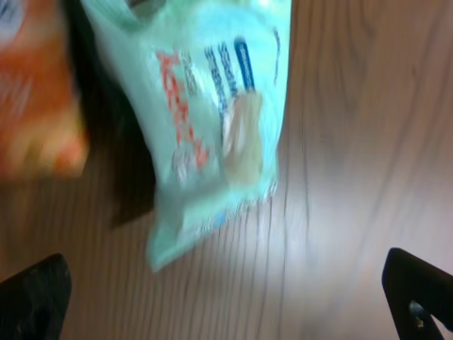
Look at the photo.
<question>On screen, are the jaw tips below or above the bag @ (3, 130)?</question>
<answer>below</answer>
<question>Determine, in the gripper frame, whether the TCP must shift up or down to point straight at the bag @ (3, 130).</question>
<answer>up</answer>
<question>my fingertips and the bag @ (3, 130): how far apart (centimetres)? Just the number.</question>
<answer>9.8</answer>
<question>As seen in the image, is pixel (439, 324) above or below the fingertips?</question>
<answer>below</answer>
